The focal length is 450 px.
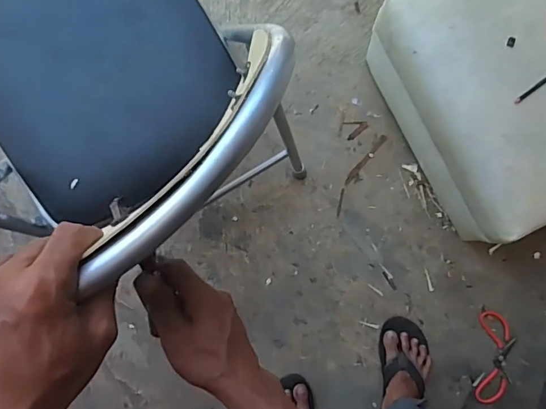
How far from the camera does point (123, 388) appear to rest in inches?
41.95

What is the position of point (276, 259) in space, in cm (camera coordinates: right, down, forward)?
(1.1, 13.2, 106.4)

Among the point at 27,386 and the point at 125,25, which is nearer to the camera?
the point at 27,386

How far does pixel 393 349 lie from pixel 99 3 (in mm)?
879

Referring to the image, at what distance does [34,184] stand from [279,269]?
562mm

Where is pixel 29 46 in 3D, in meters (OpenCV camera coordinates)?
(-0.340, -0.222, 0.651)

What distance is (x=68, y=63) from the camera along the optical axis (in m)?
0.656

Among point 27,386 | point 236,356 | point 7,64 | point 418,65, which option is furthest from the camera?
point 418,65

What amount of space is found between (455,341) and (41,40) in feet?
3.303

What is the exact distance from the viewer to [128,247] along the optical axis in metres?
0.290

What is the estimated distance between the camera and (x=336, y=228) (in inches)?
41.52

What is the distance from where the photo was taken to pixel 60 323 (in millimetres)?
265

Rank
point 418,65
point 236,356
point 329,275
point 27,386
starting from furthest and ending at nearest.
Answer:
point 329,275 > point 418,65 > point 236,356 > point 27,386

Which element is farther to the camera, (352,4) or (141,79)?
(352,4)

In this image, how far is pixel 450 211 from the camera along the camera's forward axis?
1.023m

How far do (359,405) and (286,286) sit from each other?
319 mm

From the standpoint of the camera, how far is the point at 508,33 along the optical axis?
29.99 inches

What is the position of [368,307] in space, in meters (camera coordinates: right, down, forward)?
(0.225, 0.241, 1.030)

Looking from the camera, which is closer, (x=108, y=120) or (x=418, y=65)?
(x=108, y=120)

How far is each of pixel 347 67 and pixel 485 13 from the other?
0.361 m

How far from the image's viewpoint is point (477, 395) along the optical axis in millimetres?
1010

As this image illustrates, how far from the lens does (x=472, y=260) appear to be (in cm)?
101.9

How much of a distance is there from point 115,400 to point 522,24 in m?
1.154
